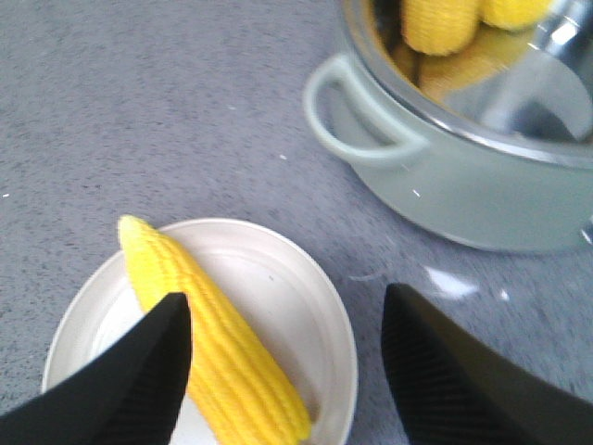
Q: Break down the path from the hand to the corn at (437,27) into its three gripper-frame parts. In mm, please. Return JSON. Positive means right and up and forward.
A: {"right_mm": 101, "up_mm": 67, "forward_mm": 214}
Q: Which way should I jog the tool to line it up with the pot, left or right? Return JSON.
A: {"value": "right"}
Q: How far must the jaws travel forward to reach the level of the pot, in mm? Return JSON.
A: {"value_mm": 106}
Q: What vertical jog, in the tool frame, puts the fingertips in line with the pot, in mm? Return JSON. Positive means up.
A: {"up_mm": 10}
